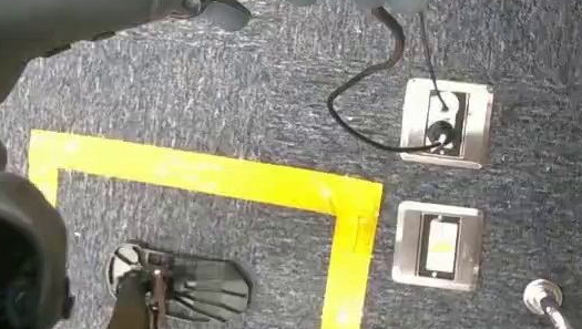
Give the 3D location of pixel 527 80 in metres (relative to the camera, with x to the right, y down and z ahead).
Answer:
(0.318, -0.113, 0.620)

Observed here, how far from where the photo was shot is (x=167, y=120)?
29.20 inches

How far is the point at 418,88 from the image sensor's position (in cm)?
65.0

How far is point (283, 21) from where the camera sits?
0.69 m

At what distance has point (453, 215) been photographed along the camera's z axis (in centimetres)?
65.3

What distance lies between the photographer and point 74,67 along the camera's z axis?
771 millimetres

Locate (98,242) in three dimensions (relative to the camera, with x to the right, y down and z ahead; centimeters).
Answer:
(-31.2, 12.6, 78.8)

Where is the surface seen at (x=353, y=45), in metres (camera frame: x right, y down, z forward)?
(0.090, -0.170, 0.672)

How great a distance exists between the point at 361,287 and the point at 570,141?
0.35 m

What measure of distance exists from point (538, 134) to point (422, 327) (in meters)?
0.31

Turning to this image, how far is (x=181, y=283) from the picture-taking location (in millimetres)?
741

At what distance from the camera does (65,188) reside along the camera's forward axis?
0.79 meters

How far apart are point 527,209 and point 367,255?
0.23 meters

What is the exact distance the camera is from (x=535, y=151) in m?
0.62

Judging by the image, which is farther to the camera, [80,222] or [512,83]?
[80,222]

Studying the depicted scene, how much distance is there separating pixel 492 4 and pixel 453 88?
0.12 m

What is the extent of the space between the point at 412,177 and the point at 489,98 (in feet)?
0.49

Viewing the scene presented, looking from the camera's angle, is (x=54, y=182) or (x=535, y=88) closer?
(x=535, y=88)

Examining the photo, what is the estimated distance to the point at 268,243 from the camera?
0.72 m

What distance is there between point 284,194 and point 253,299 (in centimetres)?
17.1
